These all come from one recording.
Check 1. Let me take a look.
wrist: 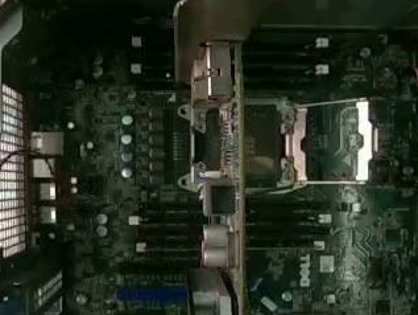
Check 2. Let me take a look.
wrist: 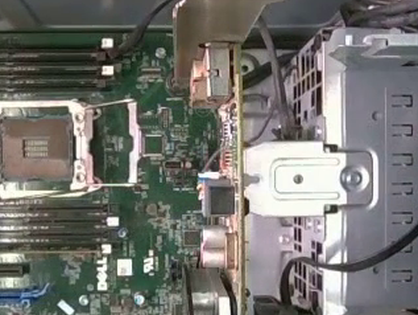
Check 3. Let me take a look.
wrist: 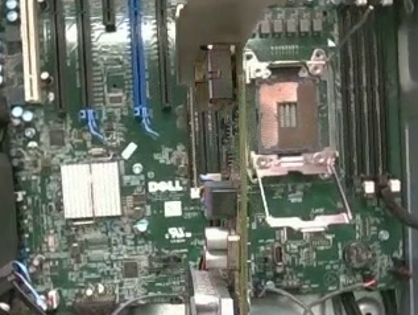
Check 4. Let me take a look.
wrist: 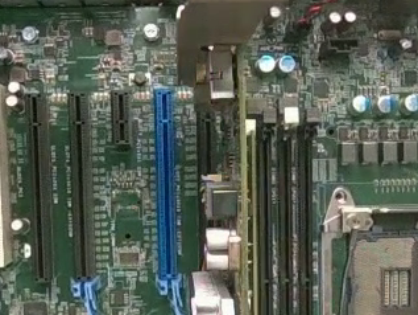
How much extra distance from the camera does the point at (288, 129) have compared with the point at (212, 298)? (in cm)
10.6
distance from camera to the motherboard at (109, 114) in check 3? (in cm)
40.8
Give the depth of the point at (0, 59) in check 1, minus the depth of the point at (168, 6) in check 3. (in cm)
-13.8
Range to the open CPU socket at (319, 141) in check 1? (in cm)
42.3
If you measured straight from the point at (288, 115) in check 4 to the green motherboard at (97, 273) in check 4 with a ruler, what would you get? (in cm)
11.9
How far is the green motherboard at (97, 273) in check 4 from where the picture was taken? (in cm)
25.1
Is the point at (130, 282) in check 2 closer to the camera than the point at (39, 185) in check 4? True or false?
false
